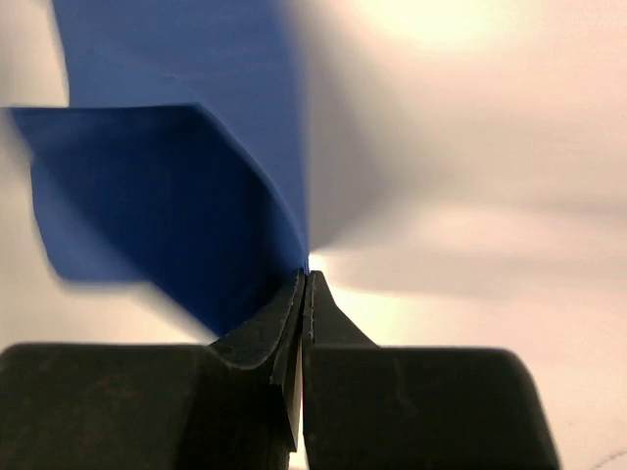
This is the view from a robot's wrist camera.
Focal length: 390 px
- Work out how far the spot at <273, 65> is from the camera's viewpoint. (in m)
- around 0.314 meters
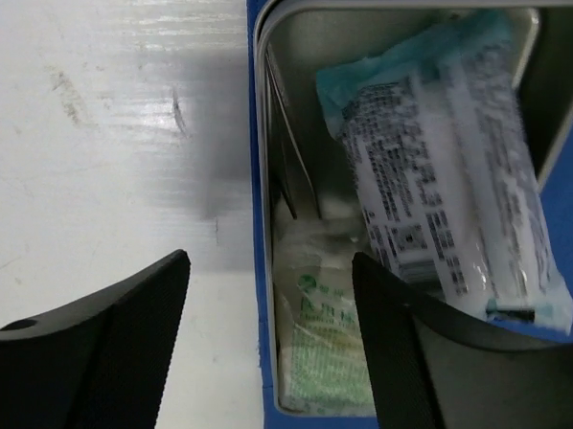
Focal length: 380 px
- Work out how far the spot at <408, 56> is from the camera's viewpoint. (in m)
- around 0.108 meters
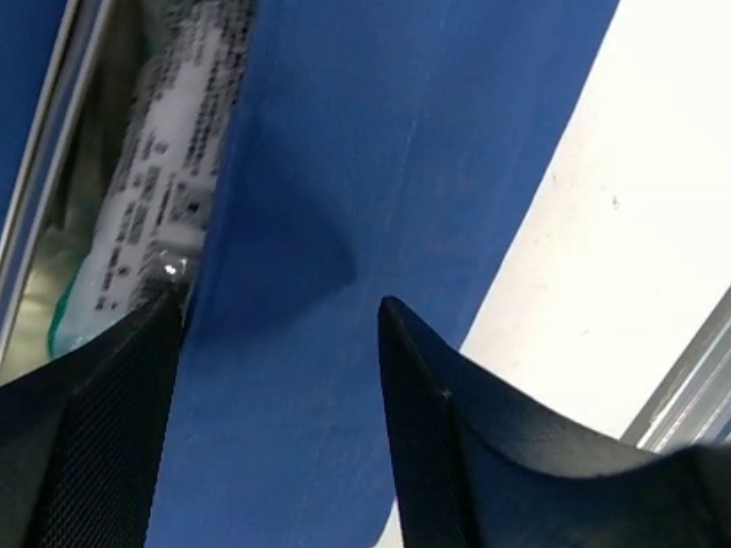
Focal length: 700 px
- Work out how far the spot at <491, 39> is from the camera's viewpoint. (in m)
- around 0.164 meters
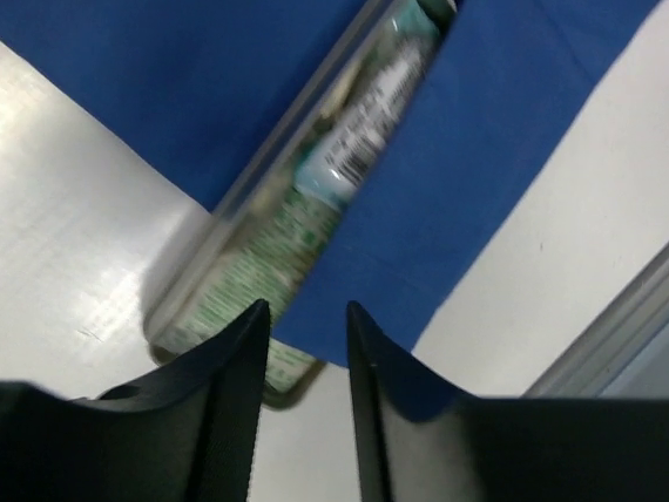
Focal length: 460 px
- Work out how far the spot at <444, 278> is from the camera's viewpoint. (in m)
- around 0.248 meters
